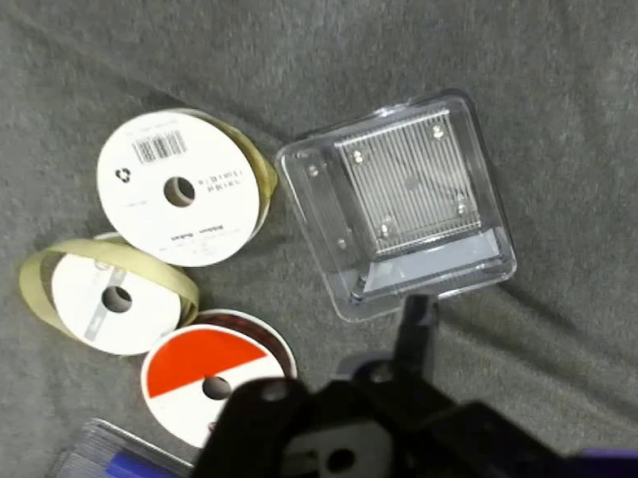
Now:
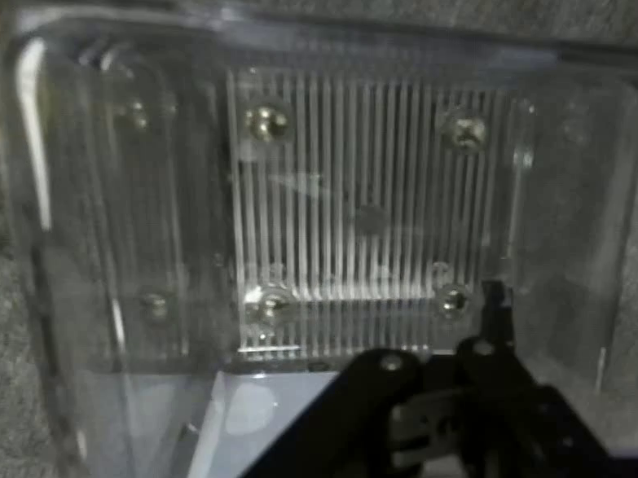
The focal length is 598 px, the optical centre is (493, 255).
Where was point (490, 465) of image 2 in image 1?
on the gripper
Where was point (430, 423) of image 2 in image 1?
on the gripper
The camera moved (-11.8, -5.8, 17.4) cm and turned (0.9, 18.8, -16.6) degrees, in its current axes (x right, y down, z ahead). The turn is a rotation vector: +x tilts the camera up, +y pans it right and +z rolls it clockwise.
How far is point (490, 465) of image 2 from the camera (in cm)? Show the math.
Same point in image 1: it moves with the camera, so can't triangulate
Estimated depth ≈ 10.6 cm
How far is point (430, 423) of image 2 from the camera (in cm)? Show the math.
Same point in image 1: it moves with the camera, so can't triangulate
Estimated depth ≈ 11.5 cm
